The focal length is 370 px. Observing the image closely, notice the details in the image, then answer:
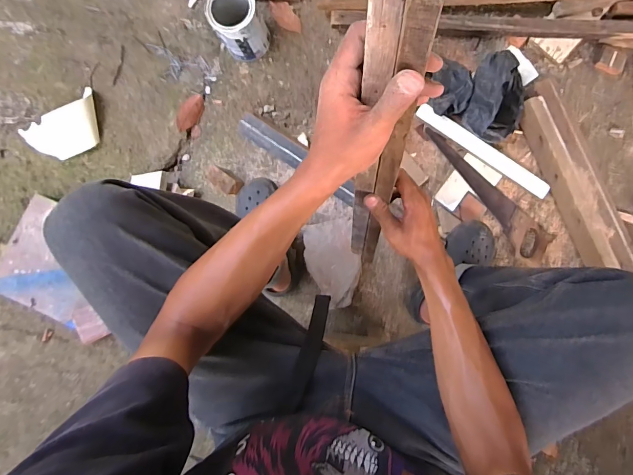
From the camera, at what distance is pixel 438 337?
45.9cm

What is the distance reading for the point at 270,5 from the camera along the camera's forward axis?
36.61 inches

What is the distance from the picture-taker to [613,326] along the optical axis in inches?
15.80

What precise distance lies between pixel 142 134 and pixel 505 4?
95.2cm

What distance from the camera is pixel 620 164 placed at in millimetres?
858

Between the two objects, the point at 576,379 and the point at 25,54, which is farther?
the point at 25,54

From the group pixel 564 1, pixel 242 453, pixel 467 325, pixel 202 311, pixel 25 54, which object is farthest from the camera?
pixel 25 54

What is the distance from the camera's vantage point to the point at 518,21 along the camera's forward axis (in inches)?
33.47

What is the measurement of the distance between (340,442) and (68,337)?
0.819 meters

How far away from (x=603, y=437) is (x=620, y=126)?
2.522 feet

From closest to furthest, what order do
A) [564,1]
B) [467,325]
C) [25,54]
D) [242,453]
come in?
[242,453]
[467,325]
[564,1]
[25,54]

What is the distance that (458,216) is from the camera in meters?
0.879

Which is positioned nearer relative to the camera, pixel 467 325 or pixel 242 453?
pixel 242 453

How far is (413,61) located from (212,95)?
817mm

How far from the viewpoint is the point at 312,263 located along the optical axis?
0.846 m

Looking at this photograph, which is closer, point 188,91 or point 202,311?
point 202,311

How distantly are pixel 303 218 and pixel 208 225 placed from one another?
0.810ft

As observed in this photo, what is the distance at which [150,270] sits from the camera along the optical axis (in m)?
0.449

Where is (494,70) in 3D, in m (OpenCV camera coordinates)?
(0.383, -0.358, 0.776)

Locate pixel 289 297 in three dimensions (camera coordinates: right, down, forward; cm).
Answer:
(-6.2, 14.6, 90.7)

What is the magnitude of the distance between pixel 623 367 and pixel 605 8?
891mm

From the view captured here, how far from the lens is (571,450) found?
2.942 feet

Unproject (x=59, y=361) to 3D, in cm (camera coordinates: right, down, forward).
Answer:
(-61.0, 29.7, 93.1)
